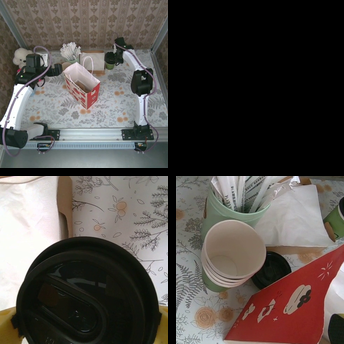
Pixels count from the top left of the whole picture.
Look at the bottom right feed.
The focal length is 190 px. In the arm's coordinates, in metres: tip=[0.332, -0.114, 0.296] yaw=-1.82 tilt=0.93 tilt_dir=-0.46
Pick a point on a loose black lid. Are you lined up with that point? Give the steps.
Loose black lid: pixel (271, 270)
Going straight down, the gripper lands at: (197, 339)
Error right in the picture ≈ 0.150 m
Error up in the picture ≈ 0.139 m
Picture right, in the arm's axes = (cos(yaw), sin(yaw)) = (cos(-1.82), sin(-1.82)) = (-0.247, -0.969)
Picture up, in the arm's axes = (-sin(yaw), cos(yaw)) = (0.969, -0.247)
Move = error right * picture right + error up * picture up = 0.150 * (-0.247, -0.969) + 0.139 * (0.969, -0.247) = (0.098, -0.180) m
Goal = tip + move = (0.332, -0.114) + (0.098, -0.180) = (0.430, -0.294) m
Distance to move = sqrt(0.098^2 + (-0.180)^2) = 0.205 m
Lined up (within 0.02 m)? 0.205 >= 0.02, so no
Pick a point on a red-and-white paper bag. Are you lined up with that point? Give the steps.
Red-and-white paper bag: pixel (295, 303)
Going straight down, the gripper lands at: (197, 339)
Error right in the picture ≈ 0.079 m
Error up in the picture ≈ 0.026 m
Picture right, in the arm's axes = (cos(yaw), sin(yaw)) = (cos(-1.82), sin(-1.82)) = (-0.247, -0.969)
Picture up, in the arm's axes = (-sin(yaw), cos(yaw)) = (0.969, -0.247)
Move = error right * picture right + error up * picture up = 0.079 * (-0.247, -0.969) + 0.026 * (0.969, -0.247) = (0.006, -0.083) m
Goal = tip + move = (0.332, -0.114) + (0.006, -0.083) = (0.338, -0.197) m
Distance to move = sqrt(0.006^2 + (-0.083)^2) = 0.083 m
Lined up (within 0.02 m)? 0.083 >= 0.02, so no
